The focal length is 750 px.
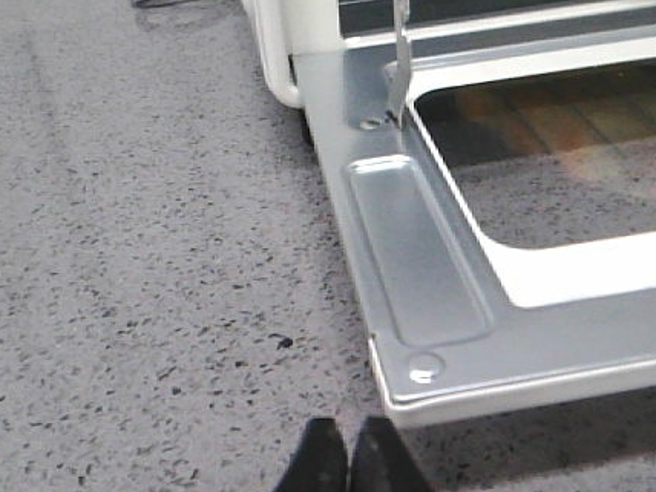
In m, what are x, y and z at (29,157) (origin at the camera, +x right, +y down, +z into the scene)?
(-0.126, -0.038, 0.327)

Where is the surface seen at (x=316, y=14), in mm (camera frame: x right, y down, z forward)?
(-4, -78, 256)

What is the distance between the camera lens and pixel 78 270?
25.1 cm

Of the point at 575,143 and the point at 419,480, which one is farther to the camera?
the point at 575,143

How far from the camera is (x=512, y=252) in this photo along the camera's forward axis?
170 mm

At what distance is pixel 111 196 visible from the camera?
11.39 inches

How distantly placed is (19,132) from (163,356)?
7.39 inches

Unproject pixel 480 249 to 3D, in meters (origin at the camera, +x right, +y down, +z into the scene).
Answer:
(0.035, 0.001, 0.172)

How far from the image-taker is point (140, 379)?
0.204 metres

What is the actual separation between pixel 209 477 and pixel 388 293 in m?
0.060

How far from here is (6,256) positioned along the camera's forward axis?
0.263 m

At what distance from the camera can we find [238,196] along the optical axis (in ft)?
0.914

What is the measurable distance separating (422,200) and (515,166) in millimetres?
88

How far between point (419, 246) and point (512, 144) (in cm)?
12.2

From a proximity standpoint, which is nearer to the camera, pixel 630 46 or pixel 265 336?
pixel 265 336

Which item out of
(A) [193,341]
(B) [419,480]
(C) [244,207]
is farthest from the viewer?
(C) [244,207]

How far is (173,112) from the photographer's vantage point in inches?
13.77

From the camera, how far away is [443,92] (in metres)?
0.249

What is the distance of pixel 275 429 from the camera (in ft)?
0.602

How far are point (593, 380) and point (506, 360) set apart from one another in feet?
0.052

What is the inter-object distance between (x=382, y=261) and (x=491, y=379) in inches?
1.71

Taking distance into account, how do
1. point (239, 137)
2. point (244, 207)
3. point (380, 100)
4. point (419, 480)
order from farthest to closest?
point (239, 137) → point (244, 207) → point (380, 100) → point (419, 480)

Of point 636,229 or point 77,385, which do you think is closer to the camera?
point 77,385
